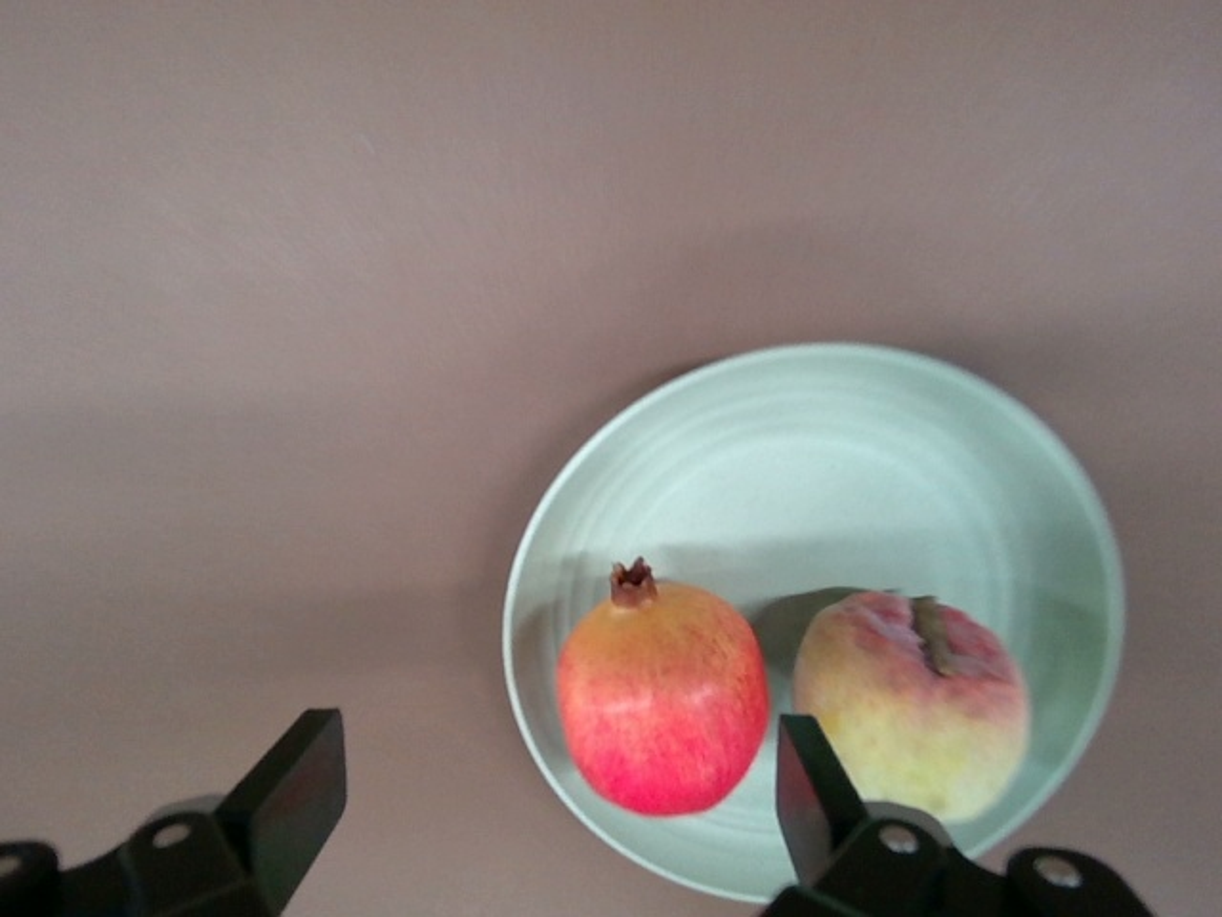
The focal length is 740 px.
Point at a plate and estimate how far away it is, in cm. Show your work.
Pixel: (778, 476)
Edge pixels: (506, 679), (1115, 551)
Apparent size = sqrt((1115 - 506)^2 + (679 - 551)^2) = 622 px
Actual size ≈ 23.2 cm
Depth = focal length * actual size / apparent size = 740 * 23.2 / 622 = 27.6 cm
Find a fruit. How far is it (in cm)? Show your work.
Pixel: (659, 669)
Edge pixels: (609, 800), (712, 595)
Apparent size = sqrt((712 - 609)^2 + (800 - 595)^2) = 229 px
Actual size ≈ 7.5 cm
Depth = focal length * actual size / apparent size = 740 * 7.5 / 229 = 24.2 cm
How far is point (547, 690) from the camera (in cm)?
29.6
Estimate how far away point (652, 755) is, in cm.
22.8
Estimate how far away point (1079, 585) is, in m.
0.279
